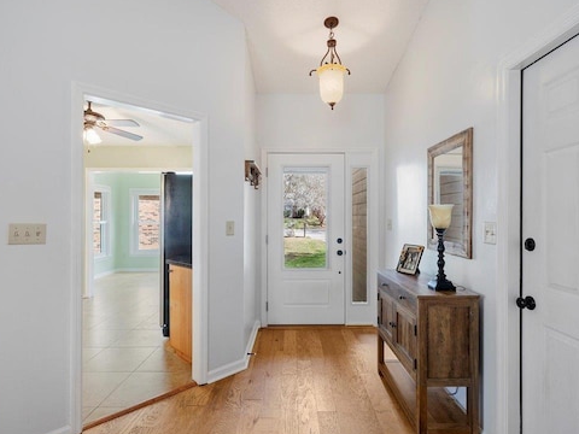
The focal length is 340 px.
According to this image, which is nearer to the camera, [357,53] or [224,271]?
[224,271]

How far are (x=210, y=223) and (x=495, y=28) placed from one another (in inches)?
85.6

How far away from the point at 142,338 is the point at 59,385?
1768 millimetres

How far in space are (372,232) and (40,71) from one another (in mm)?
3343

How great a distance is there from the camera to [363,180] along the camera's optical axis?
13.4ft

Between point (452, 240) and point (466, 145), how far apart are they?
0.63 meters

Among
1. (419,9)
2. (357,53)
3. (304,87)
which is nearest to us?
(419,9)

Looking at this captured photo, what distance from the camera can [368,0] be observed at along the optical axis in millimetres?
2587

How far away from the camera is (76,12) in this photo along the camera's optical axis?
201cm

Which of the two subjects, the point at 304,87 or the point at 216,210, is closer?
the point at 216,210

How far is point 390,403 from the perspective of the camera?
2317 mm

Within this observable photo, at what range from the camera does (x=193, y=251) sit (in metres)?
2.66

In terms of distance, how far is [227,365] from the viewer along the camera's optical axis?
2752 mm

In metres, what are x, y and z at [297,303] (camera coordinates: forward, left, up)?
(4.08, -0.10, -1.05)

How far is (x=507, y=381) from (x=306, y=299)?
8.43ft

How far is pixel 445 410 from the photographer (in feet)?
6.81

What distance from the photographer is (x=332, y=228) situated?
13.4 feet

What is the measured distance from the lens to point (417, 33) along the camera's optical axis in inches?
114

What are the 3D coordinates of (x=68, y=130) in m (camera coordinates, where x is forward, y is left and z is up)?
(1.97, 1.27, 0.49)

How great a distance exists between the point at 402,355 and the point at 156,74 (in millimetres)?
2494

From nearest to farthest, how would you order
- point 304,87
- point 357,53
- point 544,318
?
point 544,318, point 357,53, point 304,87

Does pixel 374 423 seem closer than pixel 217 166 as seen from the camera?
Yes

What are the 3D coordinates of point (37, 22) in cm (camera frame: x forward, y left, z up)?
(188, 137, 106)
